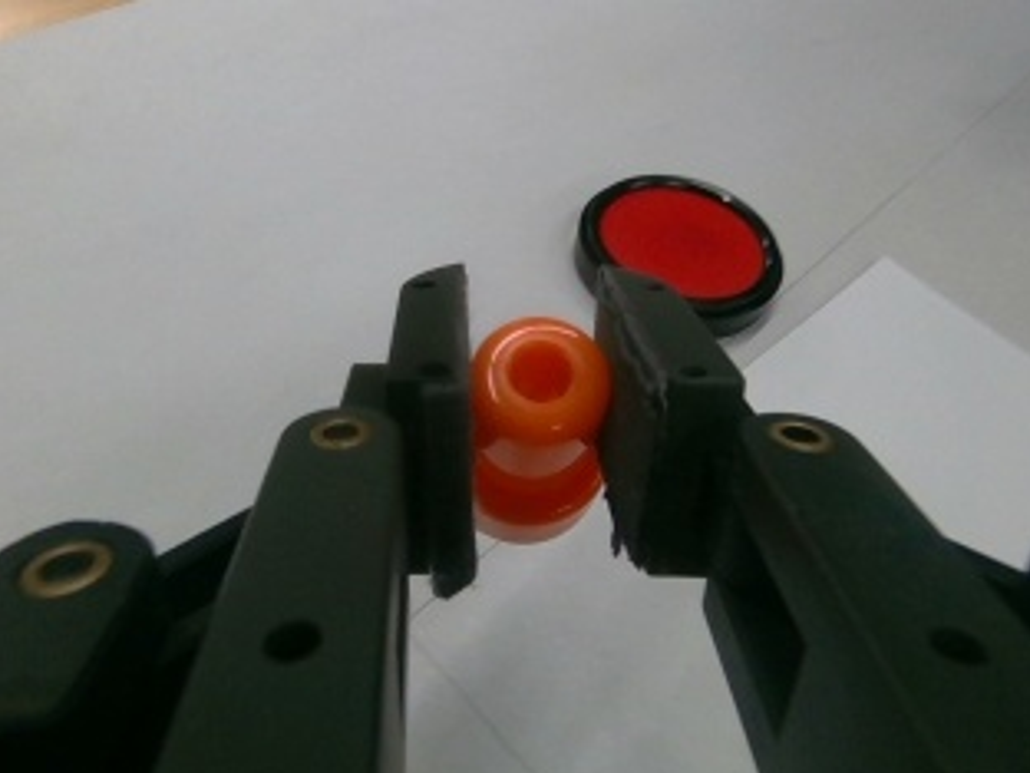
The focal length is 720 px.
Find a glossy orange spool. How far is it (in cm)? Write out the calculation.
Pixel: (536, 361)
Edges: (541, 318), (541, 536)
Apparent span = 536 − 318 = 218 px
Actual span ≈ 3.4 cm
Depth = focal length × actual span / apparent span = 720 × 3.4 / 218 = 11.2 cm
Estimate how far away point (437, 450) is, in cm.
8.3
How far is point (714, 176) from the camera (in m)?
0.28
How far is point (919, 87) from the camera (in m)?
0.34
